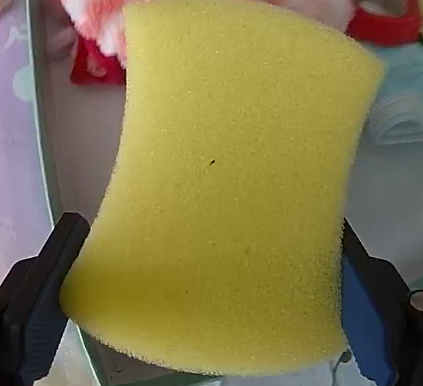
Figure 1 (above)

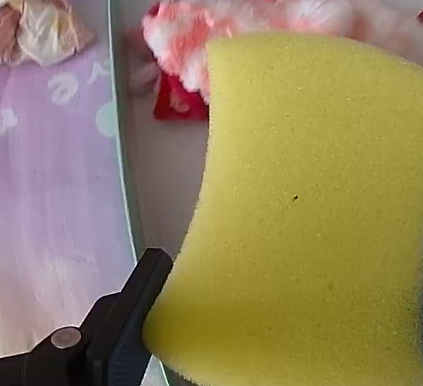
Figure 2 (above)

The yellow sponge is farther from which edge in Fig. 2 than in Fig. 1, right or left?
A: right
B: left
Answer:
B
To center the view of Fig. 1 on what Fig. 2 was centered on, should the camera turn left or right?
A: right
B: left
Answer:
B
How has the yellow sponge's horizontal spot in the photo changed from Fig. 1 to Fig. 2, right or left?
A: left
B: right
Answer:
B
